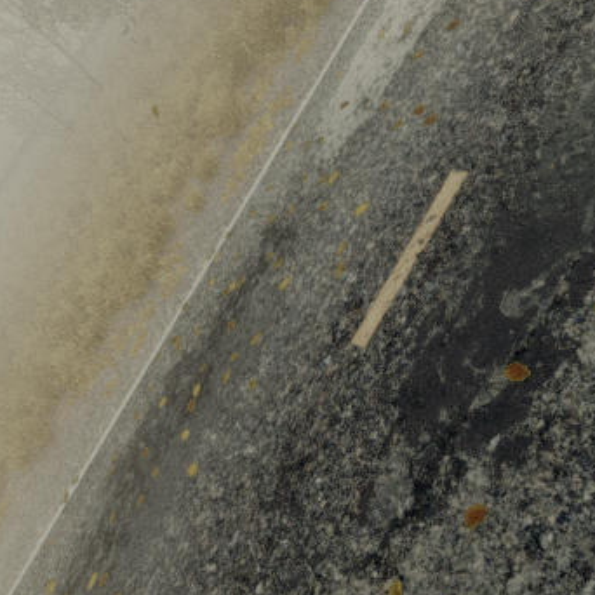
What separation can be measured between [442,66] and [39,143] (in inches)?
1132

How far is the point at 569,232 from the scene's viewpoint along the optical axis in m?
3.26

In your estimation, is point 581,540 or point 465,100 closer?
point 581,540

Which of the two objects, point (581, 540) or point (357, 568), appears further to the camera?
point (357, 568)

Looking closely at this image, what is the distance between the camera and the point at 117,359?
27.5 ft

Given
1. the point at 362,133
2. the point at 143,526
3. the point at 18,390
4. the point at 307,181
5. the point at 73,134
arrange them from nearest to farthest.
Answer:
1. the point at 143,526
2. the point at 362,133
3. the point at 307,181
4. the point at 18,390
5. the point at 73,134

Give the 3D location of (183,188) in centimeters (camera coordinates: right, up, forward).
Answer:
(-194, 178, 1023)

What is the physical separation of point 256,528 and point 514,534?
6.36 ft

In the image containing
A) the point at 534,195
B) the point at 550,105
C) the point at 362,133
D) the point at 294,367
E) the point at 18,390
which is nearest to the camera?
the point at 534,195

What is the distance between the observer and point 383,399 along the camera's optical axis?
3.59 meters

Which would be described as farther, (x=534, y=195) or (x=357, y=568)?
(x=534, y=195)

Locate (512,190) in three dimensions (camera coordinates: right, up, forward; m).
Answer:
(1.43, 0.68, 3.79)

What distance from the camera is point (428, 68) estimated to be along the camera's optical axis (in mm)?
5478

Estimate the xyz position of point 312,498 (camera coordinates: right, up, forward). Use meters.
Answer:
(0.10, -1.36, 3.57)

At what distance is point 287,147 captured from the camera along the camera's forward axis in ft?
23.6

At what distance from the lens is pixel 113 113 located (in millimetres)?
17704

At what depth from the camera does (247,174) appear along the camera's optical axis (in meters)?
8.28

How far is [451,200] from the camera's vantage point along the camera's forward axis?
418 cm

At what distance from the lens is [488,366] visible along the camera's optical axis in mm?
3145

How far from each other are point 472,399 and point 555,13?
3.15 meters

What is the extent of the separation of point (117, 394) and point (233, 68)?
6400mm

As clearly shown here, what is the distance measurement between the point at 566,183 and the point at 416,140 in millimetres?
1733

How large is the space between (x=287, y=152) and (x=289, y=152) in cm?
5
